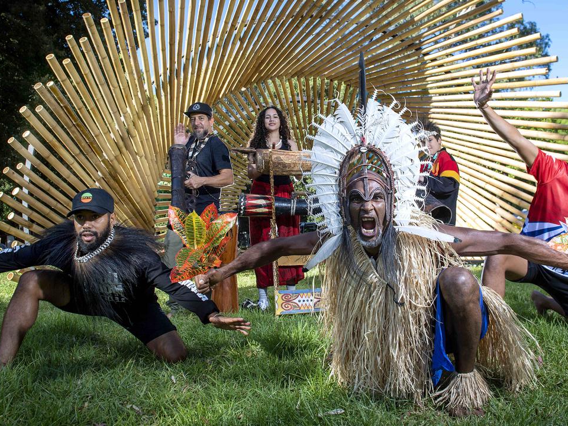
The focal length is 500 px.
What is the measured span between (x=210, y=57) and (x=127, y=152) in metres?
1.08

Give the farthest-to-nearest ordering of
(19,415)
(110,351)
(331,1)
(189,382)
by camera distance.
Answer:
(331,1) > (110,351) > (189,382) > (19,415)

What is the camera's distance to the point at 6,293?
18.6 ft

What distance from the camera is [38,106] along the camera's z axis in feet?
12.5

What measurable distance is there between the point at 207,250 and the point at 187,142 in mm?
2212

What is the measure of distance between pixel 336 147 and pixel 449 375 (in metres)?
1.27

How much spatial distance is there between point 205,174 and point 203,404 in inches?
94.0

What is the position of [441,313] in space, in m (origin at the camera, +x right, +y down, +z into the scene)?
(0.78, 0.50, 2.44)

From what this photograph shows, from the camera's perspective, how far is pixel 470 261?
8.64 meters

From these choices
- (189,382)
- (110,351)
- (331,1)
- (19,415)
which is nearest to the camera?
(19,415)

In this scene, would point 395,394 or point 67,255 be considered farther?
point 67,255

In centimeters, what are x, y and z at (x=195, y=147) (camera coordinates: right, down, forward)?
(-79, -58, 445)

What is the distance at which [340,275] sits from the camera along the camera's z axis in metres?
2.61

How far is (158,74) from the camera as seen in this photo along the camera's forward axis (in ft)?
13.6

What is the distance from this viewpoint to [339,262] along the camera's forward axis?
8.49 feet

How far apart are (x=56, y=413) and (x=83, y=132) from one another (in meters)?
2.50

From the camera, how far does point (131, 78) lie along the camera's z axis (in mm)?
4046

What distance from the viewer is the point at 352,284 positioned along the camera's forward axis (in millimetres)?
2536

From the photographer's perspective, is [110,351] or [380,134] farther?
[110,351]

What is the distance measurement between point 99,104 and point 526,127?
3834 millimetres

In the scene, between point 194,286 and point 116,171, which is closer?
point 194,286

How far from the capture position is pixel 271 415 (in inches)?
89.4

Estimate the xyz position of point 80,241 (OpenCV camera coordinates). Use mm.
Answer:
(-1235, 171, 3051)
